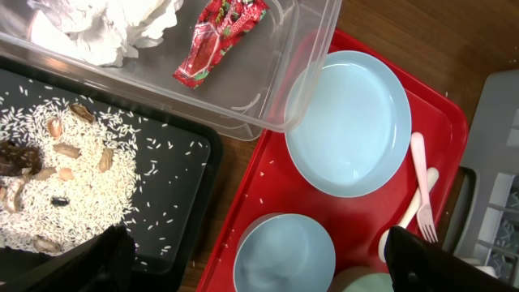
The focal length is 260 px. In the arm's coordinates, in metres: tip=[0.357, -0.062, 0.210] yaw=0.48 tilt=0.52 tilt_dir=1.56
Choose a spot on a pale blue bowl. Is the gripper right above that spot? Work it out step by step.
Pale blue bowl: at (349, 140)
Spot straight below the gripper: (210, 175)
Error right in the picture ~ 0.182 m
Error up in the picture ~ 0.043 m
Picture right, in the arm's axes = (cos(yaw), sin(yaw)) = (cos(0.48), sin(0.48)) = (0.887, 0.462)
Picture up, in the arm's axes = (-sin(yaw), cos(yaw)) = (-0.462, 0.887)
Move = error right * picture right + error up * picture up = 0.182 * (0.887, 0.462) + 0.043 * (-0.462, 0.887) = (0.142, 0.122) m
Target = tip + move = (0.357, -0.062) + (0.142, 0.122) = (0.499, 0.060) m
Length of the move = sqrt(0.142**2 + 0.122**2) = 0.187 m
Lined up (within 0.02 m)? 0.187 >= 0.02, so no
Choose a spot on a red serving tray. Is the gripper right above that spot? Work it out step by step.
Red serving tray: at (274, 191)
Spot straight below the gripper: (210, 175)
Error right in the picture ~ 0.080 m
Error up in the picture ~ -0.021 m
Picture right, in the arm's axes = (cos(yaw), sin(yaw)) = (cos(0.48), sin(0.48)) = (0.887, 0.462)
Picture up, in the arm's axes = (-sin(yaw), cos(yaw)) = (-0.462, 0.887)
Move = error right * picture right + error up * picture up = 0.080 * (0.887, 0.462) + (-0.021) * (-0.462, 0.887) = (0.081, 0.018) m
Target = tip + move = (0.357, -0.062) + (0.081, 0.018) = (0.438, -0.044) m
Length of the move = sqrt(0.081**2 + 0.018**2) = 0.083 m
Lined up (within 0.02 m)? 0.083 >= 0.02, so no
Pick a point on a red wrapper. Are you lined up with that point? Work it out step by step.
Red wrapper: at (229, 17)
Spot straight below the gripper: (210, 175)
Error right in the picture ~ 0.018 m
Error up in the picture ~ 0.175 m
Picture right, in the arm's axes = (cos(yaw), sin(yaw)) = (cos(0.48), sin(0.48)) = (0.887, 0.462)
Picture up, in the arm's axes = (-sin(yaw), cos(yaw)) = (-0.462, 0.887)
Move = error right * picture right + error up * picture up = 0.018 * (0.887, 0.462) + 0.175 * (-0.462, 0.887) = (-0.065, 0.164) m
Target = tip + move = (0.357, -0.062) + (-0.065, 0.164) = (0.292, 0.102) m
Length of the move = sqrt((-0.065)**2 + 0.164**2) = 0.176 m
Lined up (within 0.02 m)? 0.176 >= 0.02, so no
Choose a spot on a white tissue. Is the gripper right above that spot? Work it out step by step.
White tissue: at (126, 25)
Spot straight below the gripper: (210, 175)
Error right in the picture ~ -0.083 m
Error up in the picture ~ 0.148 m
Picture right, in the arm's axes = (cos(yaw), sin(yaw)) = (cos(0.48), sin(0.48)) = (0.887, 0.462)
Picture up, in the arm's axes = (-sin(yaw), cos(yaw)) = (-0.462, 0.887)
Move = error right * picture right + error up * picture up = -0.083 * (0.887, 0.462) + 0.148 * (-0.462, 0.887) = (-0.142, 0.093) m
Target = tip + move = (0.357, -0.062) + (-0.142, 0.093) = (0.215, 0.031) m
Length of the move = sqrt((-0.142)**2 + 0.093**2) = 0.170 m
Lined up (within 0.02 m)? 0.170 >= 0.02, so no
